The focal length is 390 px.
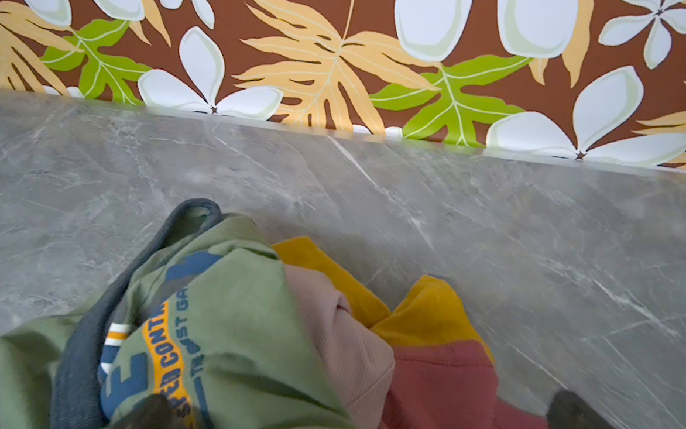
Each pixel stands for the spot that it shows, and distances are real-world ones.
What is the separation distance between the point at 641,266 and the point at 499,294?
0.14 metres

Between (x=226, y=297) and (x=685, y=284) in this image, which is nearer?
(x=226, y=297)

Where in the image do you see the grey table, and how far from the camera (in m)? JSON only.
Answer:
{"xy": [587, 236], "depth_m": 0.386}

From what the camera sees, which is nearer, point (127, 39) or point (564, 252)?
point (564, 252)

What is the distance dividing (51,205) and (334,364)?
412 millimetres

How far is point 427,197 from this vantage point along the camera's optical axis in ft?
1.42

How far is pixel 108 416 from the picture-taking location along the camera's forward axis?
16.6 cm

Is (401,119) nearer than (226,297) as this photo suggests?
No

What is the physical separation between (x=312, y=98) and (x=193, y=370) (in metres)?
0.42

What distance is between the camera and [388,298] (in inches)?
14.01

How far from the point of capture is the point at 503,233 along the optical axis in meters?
0.40

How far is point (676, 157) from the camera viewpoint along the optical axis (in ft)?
1.49

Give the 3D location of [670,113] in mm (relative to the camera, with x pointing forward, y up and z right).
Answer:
(420, 106, 367)

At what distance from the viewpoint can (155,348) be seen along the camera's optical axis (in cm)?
16.9

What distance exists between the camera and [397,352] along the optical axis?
26.5 cm

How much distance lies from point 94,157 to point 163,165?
95mm

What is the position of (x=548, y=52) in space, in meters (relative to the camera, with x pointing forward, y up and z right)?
(0.408, 0.165, 0.223)

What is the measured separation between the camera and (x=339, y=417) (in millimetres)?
162
